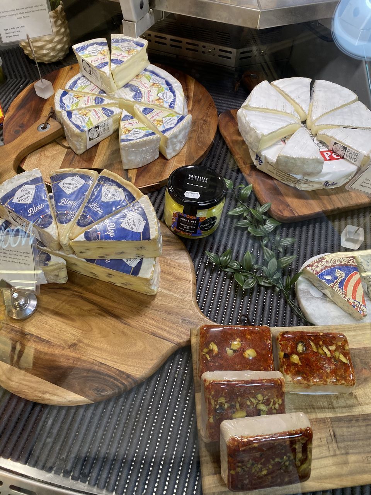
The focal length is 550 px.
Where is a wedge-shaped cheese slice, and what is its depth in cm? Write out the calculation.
Pixel: (118, 270)
Edges: (39, 248), (159, 279)
Size in the image = sqrt((159 - 39)**2 + (279 - 248)**2) = 124 px
True size ~ 14.7 cm
Depth = focal length * true size / size in the image = 550 * 14.7 / 124 = 65.2 cm
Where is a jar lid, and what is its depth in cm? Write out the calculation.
Pixel: (196, 186)
Edges: (167, 181), (226, 192)
Size in the image = sqrt((226 - 167)**2 + (192 - 181)**2) = 60 px
True size ~ 7.2 cm
Depth = focal length * true size / size in the image = 550 * 7.2 / 60 = 66.0 cm
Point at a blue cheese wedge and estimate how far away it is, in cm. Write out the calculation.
Pixel: (123, 234)
Edges: (74, 249), (157, 224)
Size in the image = sqrt((157 - 74)**2 + (249 - 224)**2) = 87 px
True size ~ 10.4 cm
Depth = focal length * true size / size in the image = 550 * 10.4 / 87 = 65.7 cm
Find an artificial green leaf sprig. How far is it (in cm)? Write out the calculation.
Pixel: (269, 251)
Edges: (229, 180), (309, 324)
Size in the image = sqrt((309 - 229)**2 + (324 - 180)**2) = 165 px
True size ~ 20.7 cm
Depth = focal length * true size / size in the image = 550 * 20.7 / 165 = 69.0 cm
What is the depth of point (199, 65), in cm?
92.1
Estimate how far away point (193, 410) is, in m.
0.570
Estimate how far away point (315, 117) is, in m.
0.789
